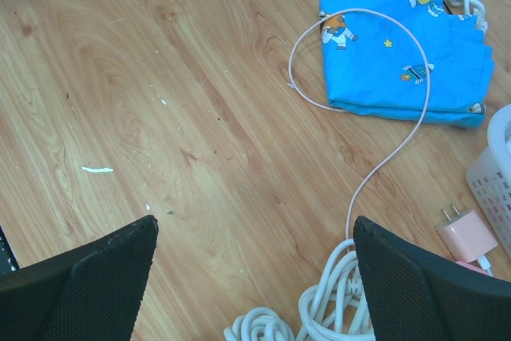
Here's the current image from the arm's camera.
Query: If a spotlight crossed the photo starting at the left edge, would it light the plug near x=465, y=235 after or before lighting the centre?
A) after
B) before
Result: A) after
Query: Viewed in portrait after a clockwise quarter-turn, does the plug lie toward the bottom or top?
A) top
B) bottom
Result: B) bottom
